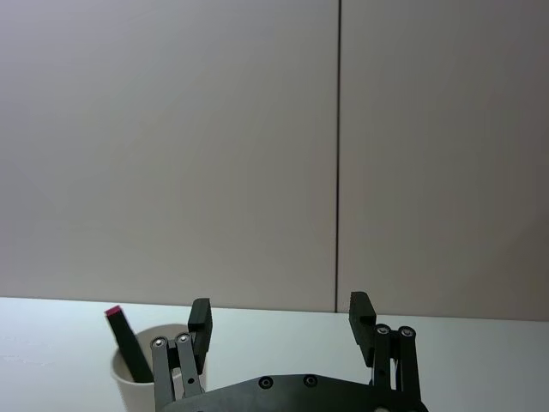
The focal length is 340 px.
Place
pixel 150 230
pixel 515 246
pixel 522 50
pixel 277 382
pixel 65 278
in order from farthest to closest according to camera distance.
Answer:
pixel 65 278 > pixel 150 230 > pixel 515 246 > pixel 522 50 > pixel 277 382

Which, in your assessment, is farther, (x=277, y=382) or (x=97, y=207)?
(x=97, y=207)

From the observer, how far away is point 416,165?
1.594 ft

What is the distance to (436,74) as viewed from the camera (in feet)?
1.482

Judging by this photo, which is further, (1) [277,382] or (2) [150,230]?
(2) [150,230]

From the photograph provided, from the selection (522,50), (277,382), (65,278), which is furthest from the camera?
(65,278)

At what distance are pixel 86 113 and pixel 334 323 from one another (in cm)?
52.1

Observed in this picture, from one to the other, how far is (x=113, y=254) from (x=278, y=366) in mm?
350

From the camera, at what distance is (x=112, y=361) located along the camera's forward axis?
30.5cm

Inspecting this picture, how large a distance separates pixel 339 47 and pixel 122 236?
1.521ft

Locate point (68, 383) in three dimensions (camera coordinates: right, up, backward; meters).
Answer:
(-0.271, -0.235, -0.444)

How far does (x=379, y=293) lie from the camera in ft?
1.789

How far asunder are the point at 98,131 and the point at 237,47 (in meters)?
0.263

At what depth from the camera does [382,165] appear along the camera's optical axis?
493mm

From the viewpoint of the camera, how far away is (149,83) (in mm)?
513

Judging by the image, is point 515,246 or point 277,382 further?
point 515,246

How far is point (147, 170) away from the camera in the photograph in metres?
0.549

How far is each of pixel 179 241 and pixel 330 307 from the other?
27.8 cm

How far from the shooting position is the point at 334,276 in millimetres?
550

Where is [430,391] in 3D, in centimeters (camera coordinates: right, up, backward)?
(19.0, -22.4, -40.4)

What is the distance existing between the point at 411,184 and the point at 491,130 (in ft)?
0.411

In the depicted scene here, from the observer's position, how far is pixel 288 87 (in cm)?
48.5

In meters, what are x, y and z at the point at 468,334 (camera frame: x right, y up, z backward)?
(0.291, -0.190, -0.497)
